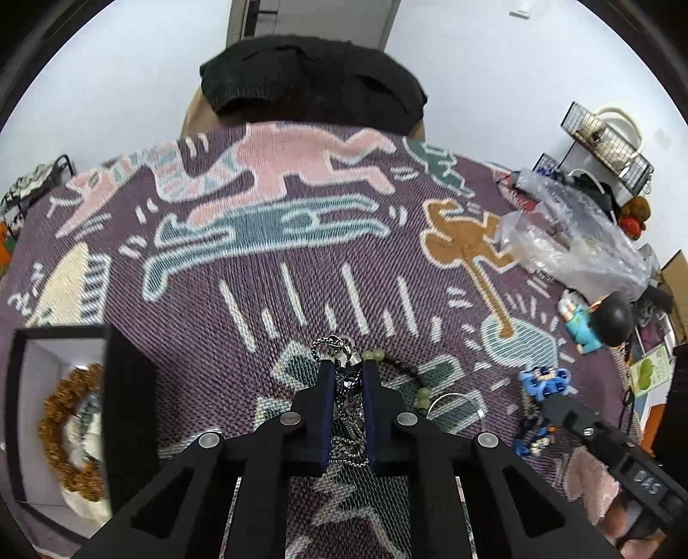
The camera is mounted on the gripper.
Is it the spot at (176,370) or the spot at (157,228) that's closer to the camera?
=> The spot at (176,370)
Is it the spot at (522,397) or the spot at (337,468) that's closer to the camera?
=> The spot at (337,468)
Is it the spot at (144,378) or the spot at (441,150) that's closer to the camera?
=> The spot at (144,378)
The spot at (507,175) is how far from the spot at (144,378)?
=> 65.8 cm
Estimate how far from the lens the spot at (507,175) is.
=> 45.4 cm
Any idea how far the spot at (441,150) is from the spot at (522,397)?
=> 38.2 cm
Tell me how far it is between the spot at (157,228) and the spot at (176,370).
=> 14.2 cm
